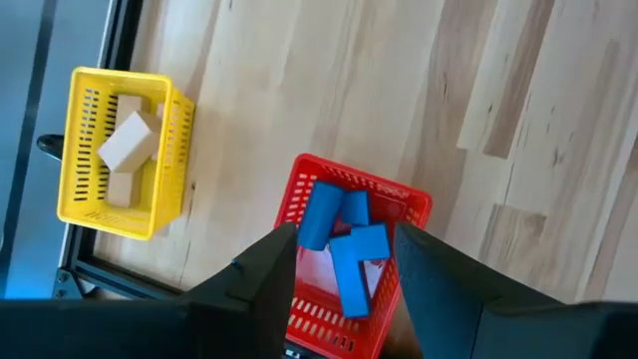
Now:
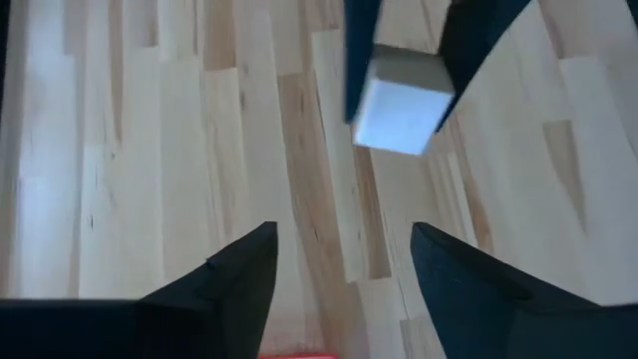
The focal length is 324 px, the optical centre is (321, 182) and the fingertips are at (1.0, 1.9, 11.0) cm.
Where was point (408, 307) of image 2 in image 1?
[509, 194]
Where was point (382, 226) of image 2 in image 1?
[522, 107]
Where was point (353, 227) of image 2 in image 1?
[488, 96]
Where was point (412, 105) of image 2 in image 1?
out of view
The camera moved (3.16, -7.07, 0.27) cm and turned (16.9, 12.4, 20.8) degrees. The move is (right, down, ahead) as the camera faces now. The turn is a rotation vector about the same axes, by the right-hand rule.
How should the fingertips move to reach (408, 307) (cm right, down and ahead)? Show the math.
In image 1: (509, 194)
Lens distortion: small
With the camera's turn undone = (509, 194) rotated by (-16.9, -12.4, -20.8) degrees = (438, 233)
Parallax in y = 233 - 307 = -74 px
Pixels from centre = 233 - 182 = 51 px
Depth = (focal length * move down - pixels from centre * move ahead) / parallax = (324 * (-7.07) - 51 * 0.27) / (-74) = (-2290.68 - 13.77) / (-74) = -2304.45 / (-74) = 31.1 cm
Right of the camera = (x - centre x) * depth / focal length = (408 - 321) * 31.1 / 324 = 8.4 cm
Down from the camera = (y - centre y) * depth / focal length = (307 - 182) * 31.1 / 324 = 12.0 cm
From the fingertips = (right, down, depth) - fingertips = (8.4, 12.0, 31.1) - (1.0, 1.9, 11.0) = (7.4, 10.1, 20.1) cm
Between the fingers? no
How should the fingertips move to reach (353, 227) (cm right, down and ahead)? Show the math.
In image 1: (488, 96)
Lens distortion: small
With the camera's turn undone = (488, 96) rotated by (-16.9, -12.4, -20.8) degrees = (383, 159)
Parallax in y = 159 - 227 = -68 px
Pixels from centre = 159 - 182 = -23 px
Depth = (focal length * move down - pixels from centre * move ahead) / parallax = (324 * (-7.07) - (-23) * 0.27) / (-68) = (-2290.68 - (-6.21)) / (-68) = -2284.47 / (-68) = 33.6 cm
Right of the camera = (x - centre x) * depth / focal length = (353 - 321) * 33.6 / 324 = 3.3 cm
Down from the camera = (y - centre y) * depth / focal length = (227 - 182) * 33.6 / 324 = 4.7 cm
From the fingertips = (right, down, depth) - fingertips = (3.3, 4.7, 33.6) - (1.0, 1.9, 11.0) = (2.3, 2.8, 22.6) cm
Between the fingers? no
